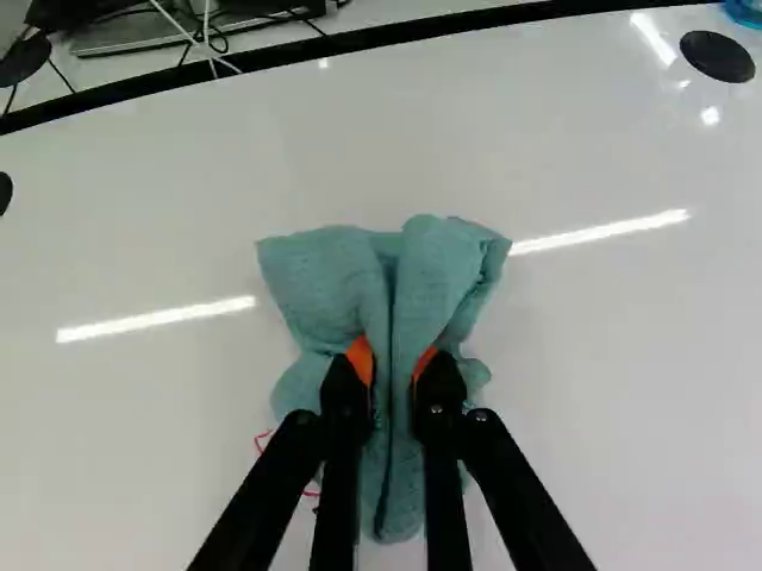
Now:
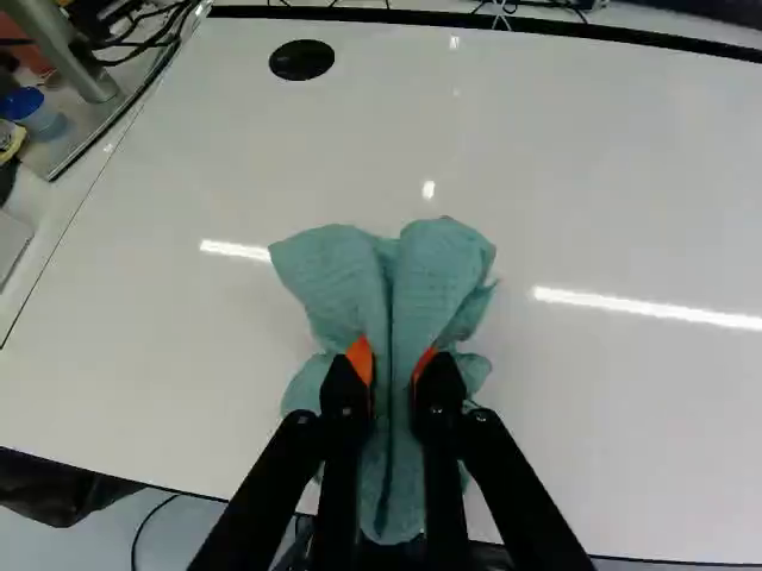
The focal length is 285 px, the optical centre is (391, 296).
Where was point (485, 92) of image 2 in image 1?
[200, 183]
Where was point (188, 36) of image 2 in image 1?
out of view
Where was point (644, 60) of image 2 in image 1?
[402, 66]
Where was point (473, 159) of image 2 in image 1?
[189, 299]
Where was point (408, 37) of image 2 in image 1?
[102, 126]
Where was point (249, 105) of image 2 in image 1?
out of view
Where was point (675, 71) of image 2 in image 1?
[441, 71]
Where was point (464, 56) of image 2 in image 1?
[173, 134]
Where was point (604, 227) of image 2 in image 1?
hidden
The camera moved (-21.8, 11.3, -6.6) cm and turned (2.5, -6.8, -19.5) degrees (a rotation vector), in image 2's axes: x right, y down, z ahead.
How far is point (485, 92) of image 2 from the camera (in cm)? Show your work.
Same point in image 1: (200, 183)
Lens distortion: small
With the camera's turn undone = (200, 183) rotated by (-2.5, 6.8, 19.5) degrees = (290, 156)
Parallax in x = 290 - 485 = -195 px
Pixels from centre = 290 - 391 = -101 px
Depth = (focal length * move right - pixels from centre * move ahead) / parallax = (285 * (-21.8) - (-101) * (-6.6)) / (-195) = (-6213 - 666.6) / (-195) = -6879.6 / (-195) = 35.3 cm
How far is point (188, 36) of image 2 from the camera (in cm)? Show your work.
Same point in image 1: out of view, so can't triangulate
Estimated depth: about 40.2 cm
